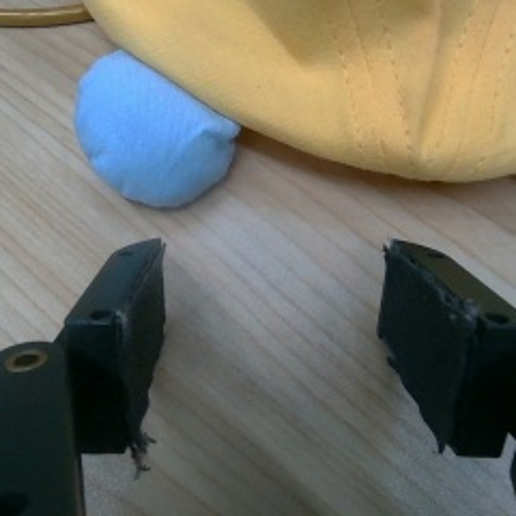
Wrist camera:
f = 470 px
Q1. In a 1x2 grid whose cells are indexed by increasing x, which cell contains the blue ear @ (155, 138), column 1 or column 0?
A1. column 0

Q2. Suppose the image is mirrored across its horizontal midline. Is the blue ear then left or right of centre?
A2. left

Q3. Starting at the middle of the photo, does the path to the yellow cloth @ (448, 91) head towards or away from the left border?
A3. away from

